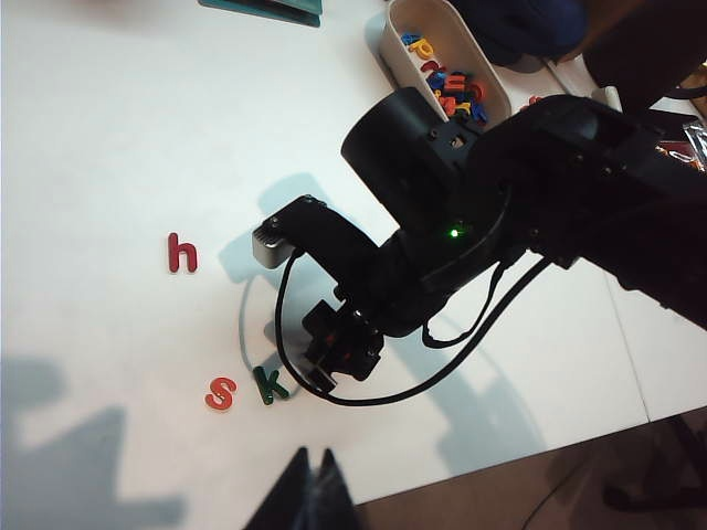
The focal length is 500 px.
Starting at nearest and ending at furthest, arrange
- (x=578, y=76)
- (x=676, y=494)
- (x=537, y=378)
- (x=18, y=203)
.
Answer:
1. (x=18, y=203)
2. (x=537, y=378)
3. (x=578, y=76)
4. (x=676, y=494)

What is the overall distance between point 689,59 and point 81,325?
0.810 metres

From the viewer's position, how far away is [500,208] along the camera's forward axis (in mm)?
240

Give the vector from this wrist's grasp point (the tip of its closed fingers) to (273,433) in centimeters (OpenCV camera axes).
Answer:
(-6.1, 9.4, 30.1)

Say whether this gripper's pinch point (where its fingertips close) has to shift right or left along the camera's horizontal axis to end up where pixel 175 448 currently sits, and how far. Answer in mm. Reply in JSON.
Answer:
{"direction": "left", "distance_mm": 126}

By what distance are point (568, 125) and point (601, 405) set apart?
1.466 feet

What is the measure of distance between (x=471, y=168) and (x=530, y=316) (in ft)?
1.179

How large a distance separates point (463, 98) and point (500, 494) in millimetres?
1100

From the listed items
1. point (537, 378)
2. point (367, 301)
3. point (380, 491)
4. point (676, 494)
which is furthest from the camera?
point (676, 494)

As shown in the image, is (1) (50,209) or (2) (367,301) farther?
(1) (50,209)

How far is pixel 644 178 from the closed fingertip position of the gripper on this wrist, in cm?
17.5

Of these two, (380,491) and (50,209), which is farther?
(380,491)

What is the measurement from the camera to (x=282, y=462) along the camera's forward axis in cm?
39.3

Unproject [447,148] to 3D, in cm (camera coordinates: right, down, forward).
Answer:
(4.6, -6.3, 27.0)

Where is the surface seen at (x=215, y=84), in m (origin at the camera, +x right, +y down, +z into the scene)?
(-0.138, -0.171, 0.472)

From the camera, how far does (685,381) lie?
0.643m

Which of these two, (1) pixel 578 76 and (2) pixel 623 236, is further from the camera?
(1) pixel 578 76

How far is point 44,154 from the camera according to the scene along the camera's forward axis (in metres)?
0.385

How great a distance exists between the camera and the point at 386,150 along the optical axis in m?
0.281

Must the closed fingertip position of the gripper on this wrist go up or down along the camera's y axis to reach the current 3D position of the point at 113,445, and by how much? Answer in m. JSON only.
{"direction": "down", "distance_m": 0.085}

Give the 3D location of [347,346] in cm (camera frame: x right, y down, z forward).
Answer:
(-1.0, 5.3, 33.0)

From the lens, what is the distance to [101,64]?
428mm

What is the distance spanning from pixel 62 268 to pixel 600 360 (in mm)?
552

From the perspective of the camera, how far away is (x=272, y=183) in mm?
466

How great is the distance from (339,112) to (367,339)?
0.933ft

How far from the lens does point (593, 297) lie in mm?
615

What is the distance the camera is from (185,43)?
18.52 inches
